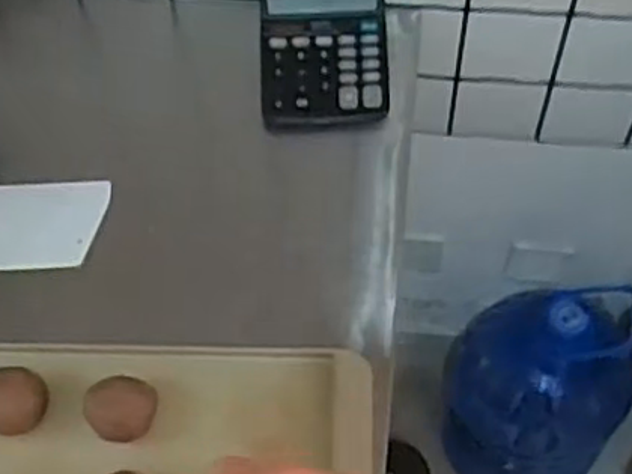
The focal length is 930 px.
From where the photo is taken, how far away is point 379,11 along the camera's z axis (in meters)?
0.867

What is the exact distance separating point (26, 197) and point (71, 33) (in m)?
0.245

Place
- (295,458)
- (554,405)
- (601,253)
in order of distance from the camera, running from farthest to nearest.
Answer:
(601,253) > (554,405) > (295,458)

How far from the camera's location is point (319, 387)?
69.5 centimetres

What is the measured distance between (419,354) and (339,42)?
767mm

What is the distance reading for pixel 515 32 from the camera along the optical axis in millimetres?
929

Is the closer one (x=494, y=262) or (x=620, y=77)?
(x=620, y=77)

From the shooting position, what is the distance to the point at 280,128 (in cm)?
83.9

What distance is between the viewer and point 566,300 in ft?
3.614

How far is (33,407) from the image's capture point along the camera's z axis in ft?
2.219

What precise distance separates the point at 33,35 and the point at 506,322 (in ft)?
2.170

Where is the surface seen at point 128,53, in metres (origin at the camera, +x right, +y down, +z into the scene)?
(-0.192, -0.188, 0.955)

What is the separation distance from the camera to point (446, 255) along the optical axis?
128.4 centimetres

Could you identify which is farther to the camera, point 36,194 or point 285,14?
point 285,14

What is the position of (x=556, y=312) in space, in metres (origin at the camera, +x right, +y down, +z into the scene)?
(0.284, 0.089, 1.103)

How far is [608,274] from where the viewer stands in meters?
1.282

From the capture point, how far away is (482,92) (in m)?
1.005

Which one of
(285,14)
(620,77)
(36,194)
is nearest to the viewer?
(36,194)

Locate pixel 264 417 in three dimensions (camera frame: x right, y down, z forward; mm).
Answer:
(-39, 136, 693)

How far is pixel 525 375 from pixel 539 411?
51 millimetres

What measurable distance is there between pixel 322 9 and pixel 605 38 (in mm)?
282

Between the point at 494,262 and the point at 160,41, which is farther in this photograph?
the point at 494,262

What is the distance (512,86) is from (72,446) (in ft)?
1.924
